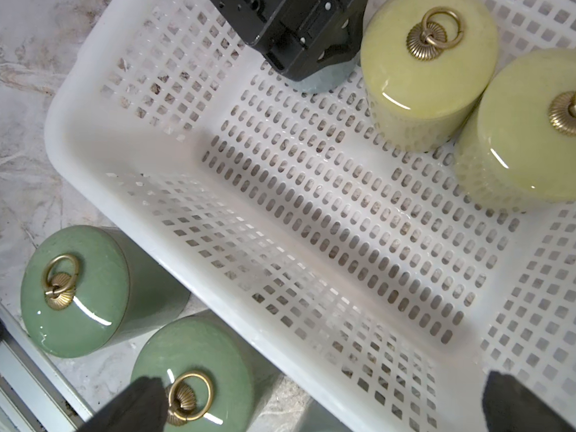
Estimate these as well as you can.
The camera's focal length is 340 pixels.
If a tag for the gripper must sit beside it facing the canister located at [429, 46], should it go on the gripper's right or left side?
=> right
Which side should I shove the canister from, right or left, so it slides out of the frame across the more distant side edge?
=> right
